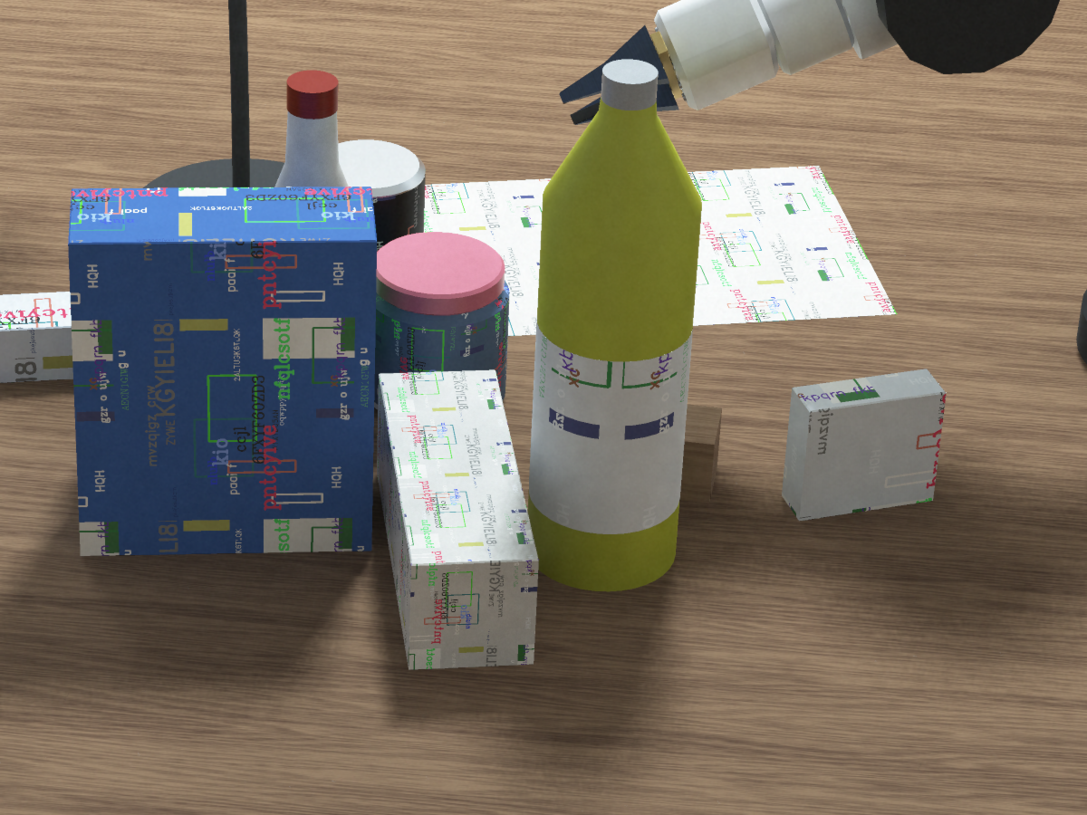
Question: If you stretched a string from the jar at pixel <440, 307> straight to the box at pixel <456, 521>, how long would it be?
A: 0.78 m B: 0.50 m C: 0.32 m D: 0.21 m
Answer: D

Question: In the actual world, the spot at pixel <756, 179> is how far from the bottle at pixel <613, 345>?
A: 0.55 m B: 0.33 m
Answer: A

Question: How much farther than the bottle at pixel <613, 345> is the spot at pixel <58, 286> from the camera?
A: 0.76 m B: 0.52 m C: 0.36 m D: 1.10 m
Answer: C

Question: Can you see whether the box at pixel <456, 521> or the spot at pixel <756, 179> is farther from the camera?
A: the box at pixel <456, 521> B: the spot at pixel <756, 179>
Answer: B

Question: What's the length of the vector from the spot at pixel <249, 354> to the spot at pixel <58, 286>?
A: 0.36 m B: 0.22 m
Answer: A

